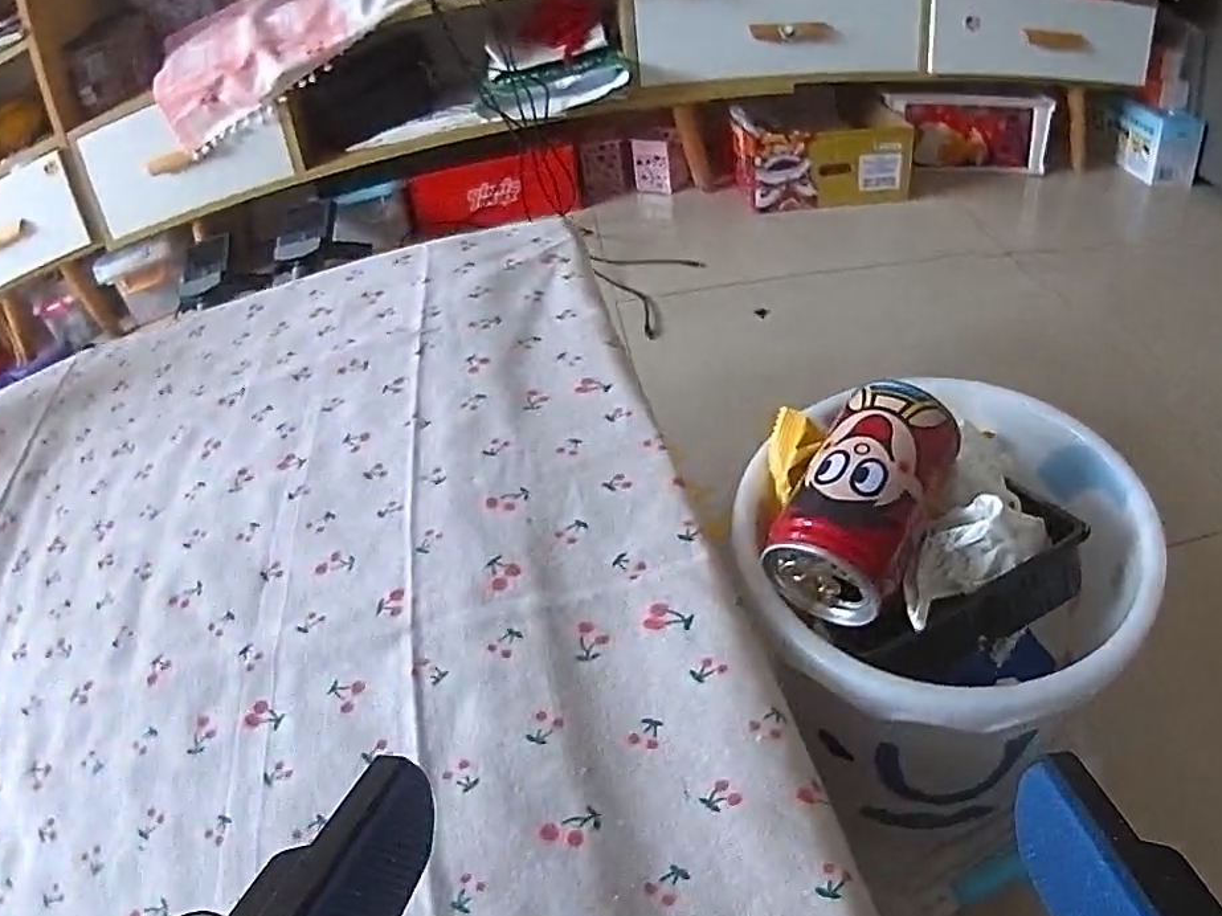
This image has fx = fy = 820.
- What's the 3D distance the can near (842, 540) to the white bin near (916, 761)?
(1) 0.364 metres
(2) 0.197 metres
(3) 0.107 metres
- 3
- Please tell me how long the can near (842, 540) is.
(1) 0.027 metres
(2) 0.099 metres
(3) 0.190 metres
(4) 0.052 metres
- 2
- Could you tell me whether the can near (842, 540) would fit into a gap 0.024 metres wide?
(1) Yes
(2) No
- 2
